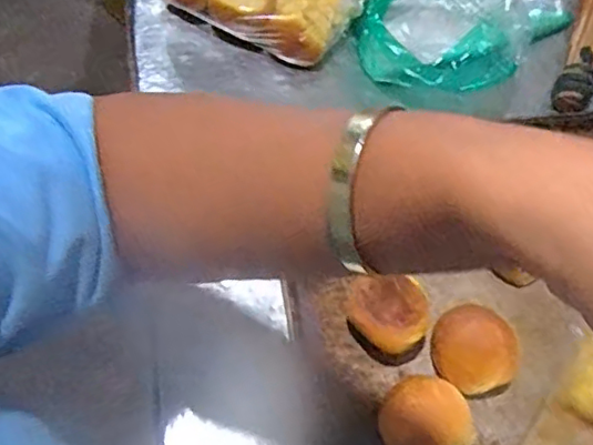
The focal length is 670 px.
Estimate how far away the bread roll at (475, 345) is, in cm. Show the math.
Endpoints: (475, 304), (475, 398)
Real size ≈ 7.0 cm
Size in pixels = 398 − 304 = 94 px
Depth = focal length × real size / size in pixels = 670 × 7.0 / 94 = 49.9 cm
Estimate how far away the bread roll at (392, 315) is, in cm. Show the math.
Endpoints: (346, 314), (430, 314)
Real size ≈ 6.2 cm
Size in pixels = 430 − 346 = 84 px
Depth = focal length × real size / size in pixels = 670 × 6.2 / 84 = 49.5 cm
